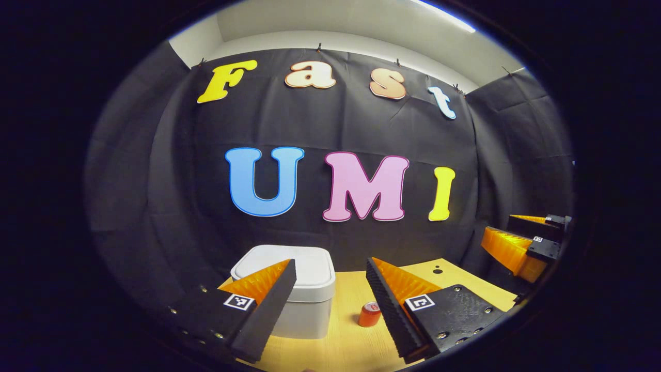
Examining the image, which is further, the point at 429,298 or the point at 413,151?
the point at 413,151

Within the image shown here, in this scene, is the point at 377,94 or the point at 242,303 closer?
the point at 242,303

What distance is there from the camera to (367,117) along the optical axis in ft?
2.112

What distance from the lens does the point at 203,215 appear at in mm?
618

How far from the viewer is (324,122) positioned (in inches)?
25.09

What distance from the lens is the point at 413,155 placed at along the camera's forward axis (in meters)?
0.661

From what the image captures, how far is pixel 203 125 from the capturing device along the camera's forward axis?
22.39 inches

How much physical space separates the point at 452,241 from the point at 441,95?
3.152 feet

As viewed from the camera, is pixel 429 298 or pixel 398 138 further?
pixel 398 138

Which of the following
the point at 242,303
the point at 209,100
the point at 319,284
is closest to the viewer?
the point at 242,303

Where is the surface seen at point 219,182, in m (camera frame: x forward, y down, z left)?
(0.608, -0.048, 0.493)

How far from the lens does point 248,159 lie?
60.8 centimetres

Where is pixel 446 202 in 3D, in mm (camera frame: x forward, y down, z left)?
(682, 64, -578)

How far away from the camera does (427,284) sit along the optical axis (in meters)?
0.084

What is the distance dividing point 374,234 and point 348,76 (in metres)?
0.870

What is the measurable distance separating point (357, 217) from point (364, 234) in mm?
96

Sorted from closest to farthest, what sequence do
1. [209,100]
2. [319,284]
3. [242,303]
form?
[242,303]
[319,284]
[209,100]

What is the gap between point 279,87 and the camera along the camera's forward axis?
602 millimetres

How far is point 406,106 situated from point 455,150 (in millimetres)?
362

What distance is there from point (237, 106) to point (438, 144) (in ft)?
3.219

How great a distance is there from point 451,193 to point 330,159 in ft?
2.078

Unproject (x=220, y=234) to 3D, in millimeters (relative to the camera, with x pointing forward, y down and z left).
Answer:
(635, 230, 524)

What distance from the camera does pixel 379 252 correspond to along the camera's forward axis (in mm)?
700
